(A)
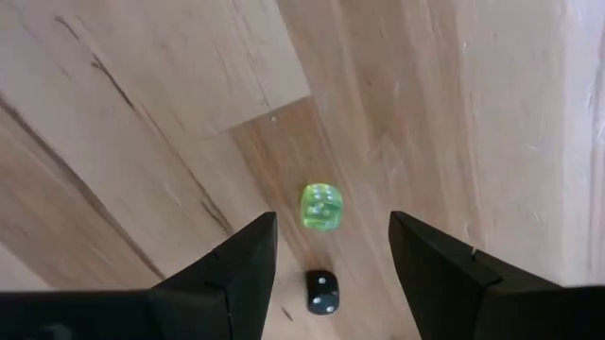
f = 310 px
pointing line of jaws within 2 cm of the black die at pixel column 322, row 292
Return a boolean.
False
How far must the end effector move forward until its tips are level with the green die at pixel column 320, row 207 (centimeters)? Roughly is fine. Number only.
1
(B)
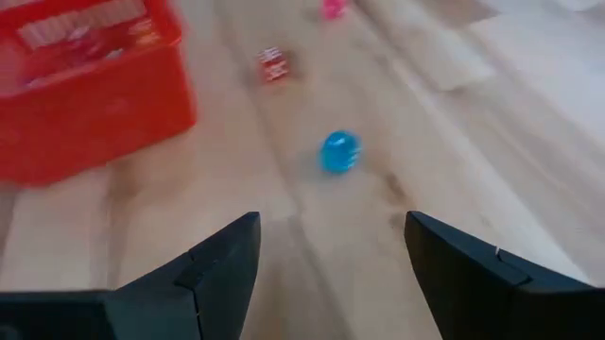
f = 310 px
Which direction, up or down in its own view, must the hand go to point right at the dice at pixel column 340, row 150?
up
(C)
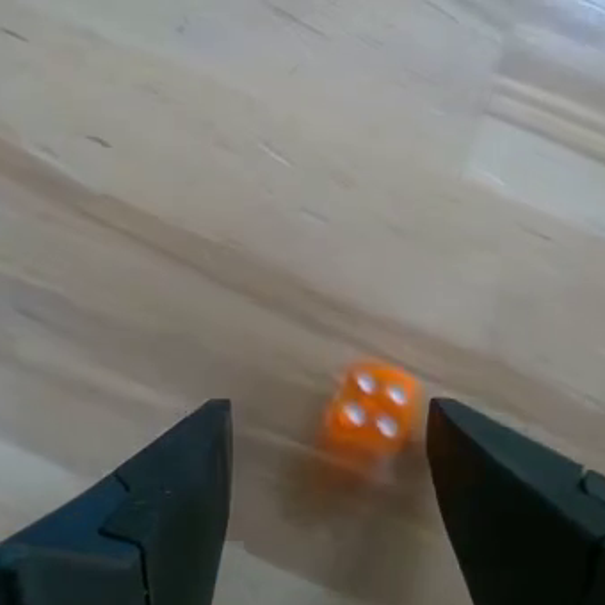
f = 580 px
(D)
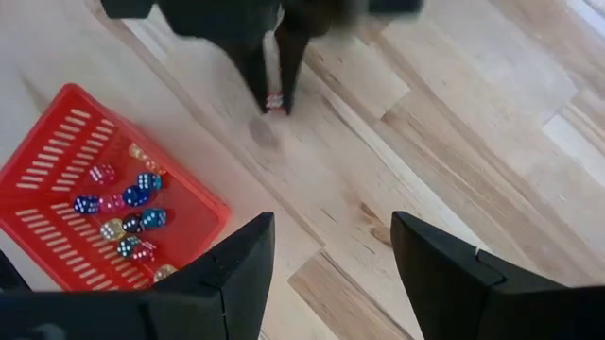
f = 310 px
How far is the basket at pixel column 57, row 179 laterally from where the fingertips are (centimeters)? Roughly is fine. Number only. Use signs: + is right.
-22
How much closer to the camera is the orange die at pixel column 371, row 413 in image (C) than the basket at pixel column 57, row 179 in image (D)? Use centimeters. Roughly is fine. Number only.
14
